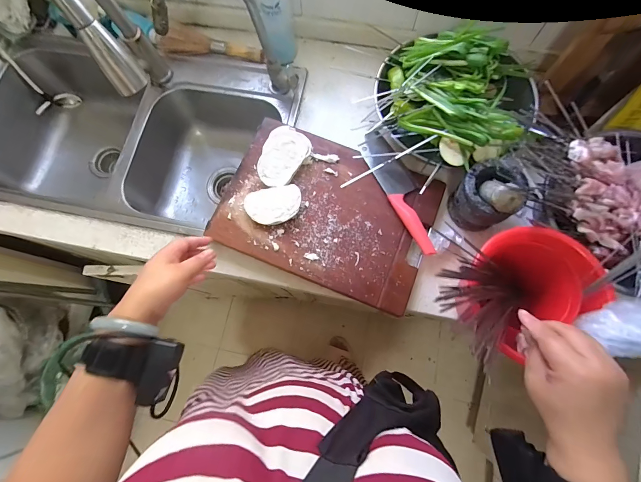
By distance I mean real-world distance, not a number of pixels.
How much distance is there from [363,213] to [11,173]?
0.914m

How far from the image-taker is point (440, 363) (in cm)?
130.3

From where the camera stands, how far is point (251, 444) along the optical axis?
277mm

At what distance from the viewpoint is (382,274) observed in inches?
22.68

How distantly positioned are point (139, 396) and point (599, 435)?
0.462 metres

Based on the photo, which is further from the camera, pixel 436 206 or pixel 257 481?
pixel 436 206

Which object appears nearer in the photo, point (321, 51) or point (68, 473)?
point (68, 473)

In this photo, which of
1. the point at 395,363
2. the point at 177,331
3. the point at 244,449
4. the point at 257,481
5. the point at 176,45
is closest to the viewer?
the point at 257,481

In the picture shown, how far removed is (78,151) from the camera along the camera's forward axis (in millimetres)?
972

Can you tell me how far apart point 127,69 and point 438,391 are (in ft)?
4.668

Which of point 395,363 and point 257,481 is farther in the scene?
point 395,363

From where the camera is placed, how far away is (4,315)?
3.225 ft

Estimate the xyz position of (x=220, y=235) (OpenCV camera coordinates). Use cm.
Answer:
(-18.5, -1.1, 58.6)

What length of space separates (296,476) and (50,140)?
1088 millimetres

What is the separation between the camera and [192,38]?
0.745 m

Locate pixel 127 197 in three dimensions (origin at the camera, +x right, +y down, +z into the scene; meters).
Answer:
(-0.428, -0.096, 0.699)

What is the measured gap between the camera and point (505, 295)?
1.883ft

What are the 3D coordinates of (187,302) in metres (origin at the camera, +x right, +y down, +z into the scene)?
(-0.500, 0.229, 1.186)

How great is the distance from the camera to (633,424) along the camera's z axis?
0.603 metres

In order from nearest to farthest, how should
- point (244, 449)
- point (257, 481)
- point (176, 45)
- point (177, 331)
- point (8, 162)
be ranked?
point (257, 481) < point (244, 449) < point (176, 45) < point (8, 162) < point (177, 331)

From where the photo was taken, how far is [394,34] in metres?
0.729

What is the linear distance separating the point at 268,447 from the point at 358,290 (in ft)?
1.049

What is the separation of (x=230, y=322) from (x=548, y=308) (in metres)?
1.125
